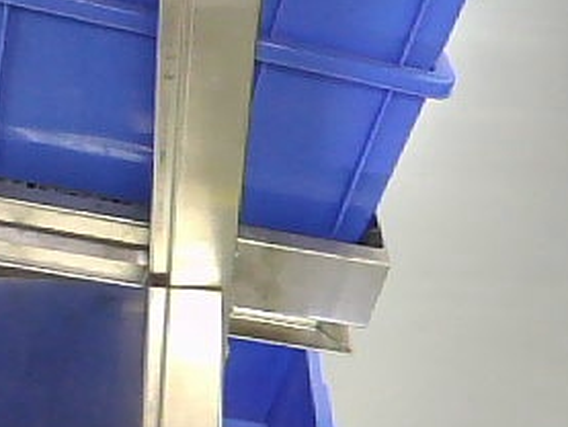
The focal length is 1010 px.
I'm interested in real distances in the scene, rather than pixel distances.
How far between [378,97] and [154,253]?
0.691ft

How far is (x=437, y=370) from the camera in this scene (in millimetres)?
1971

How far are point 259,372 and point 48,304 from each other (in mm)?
744

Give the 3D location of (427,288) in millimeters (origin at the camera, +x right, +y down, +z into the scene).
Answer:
(307, 162, 2203)

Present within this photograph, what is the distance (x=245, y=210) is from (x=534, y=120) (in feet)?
7.39

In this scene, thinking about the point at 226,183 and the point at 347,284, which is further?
the point at 347,284

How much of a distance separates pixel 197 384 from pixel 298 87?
0.821 feet

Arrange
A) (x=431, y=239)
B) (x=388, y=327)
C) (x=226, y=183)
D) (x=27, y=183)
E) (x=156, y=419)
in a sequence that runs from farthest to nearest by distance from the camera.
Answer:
1. (x=431, y=239)
2. (x=388, y=327)
3. (x=27, y=183)
4. (x=226, y=183)
5. (x=156, y=419)

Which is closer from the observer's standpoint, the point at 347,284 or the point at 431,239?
the point at 347,284

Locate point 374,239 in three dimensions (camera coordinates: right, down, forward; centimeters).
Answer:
(7.5, 2.2, 85.1)

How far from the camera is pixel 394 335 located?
2050 mm

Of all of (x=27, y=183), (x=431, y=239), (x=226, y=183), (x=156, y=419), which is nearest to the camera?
(x=156, y=419)

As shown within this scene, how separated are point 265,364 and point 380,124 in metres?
0.69

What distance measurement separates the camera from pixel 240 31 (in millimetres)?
652

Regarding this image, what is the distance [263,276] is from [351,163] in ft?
0.38

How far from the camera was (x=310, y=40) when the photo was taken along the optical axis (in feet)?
2.51

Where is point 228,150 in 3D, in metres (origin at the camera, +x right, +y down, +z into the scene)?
(-0.038, -0.043, 0.699)

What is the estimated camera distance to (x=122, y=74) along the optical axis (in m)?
0.77

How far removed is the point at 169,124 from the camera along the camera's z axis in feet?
2.26

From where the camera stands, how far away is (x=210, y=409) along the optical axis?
0.65 meters

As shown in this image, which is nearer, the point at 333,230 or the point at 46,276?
the point at 46,276

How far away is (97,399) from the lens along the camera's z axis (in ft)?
2.11

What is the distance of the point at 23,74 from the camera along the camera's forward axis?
76.2 centimetres
